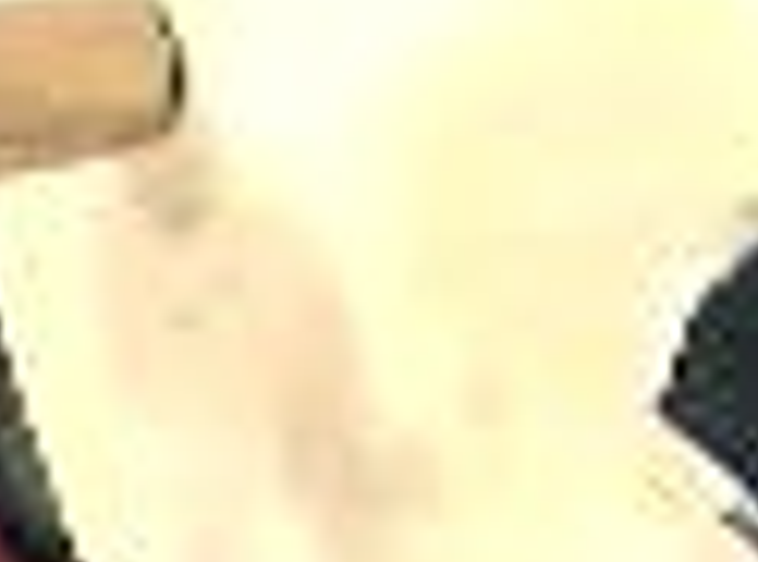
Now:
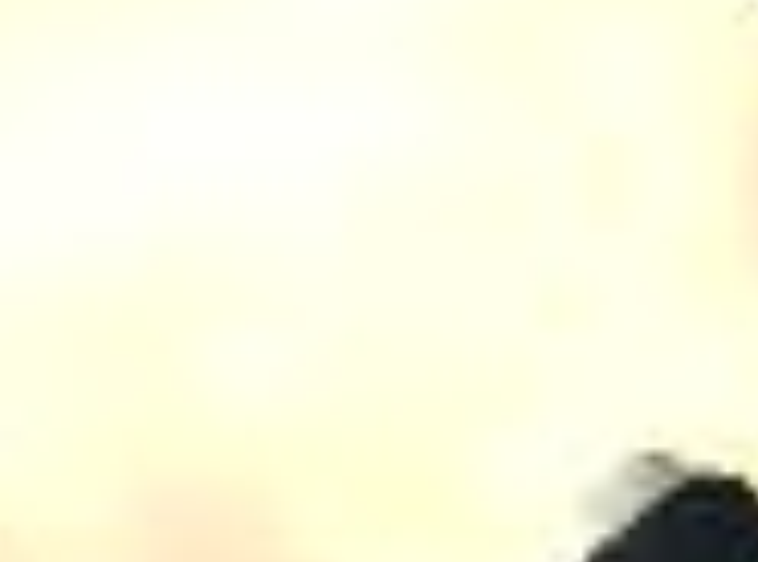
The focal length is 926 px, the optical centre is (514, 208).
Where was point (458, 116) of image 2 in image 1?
out of view
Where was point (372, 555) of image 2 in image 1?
out of view
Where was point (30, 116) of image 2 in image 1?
out of view
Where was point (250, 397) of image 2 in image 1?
out of view
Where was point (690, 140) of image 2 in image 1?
out of view
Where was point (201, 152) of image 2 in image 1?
out of view
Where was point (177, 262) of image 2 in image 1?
out of view
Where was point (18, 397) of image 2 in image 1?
out of view
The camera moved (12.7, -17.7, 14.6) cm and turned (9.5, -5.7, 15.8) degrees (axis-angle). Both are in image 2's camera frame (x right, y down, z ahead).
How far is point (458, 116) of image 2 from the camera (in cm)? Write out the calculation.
In image 1: out of view, so can't triangulate
Estimated depth ~ 15.0 cm
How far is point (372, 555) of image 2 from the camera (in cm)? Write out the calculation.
In image 1: out of view, so can't triangulate
Estimated depth ~ 19.3 cm
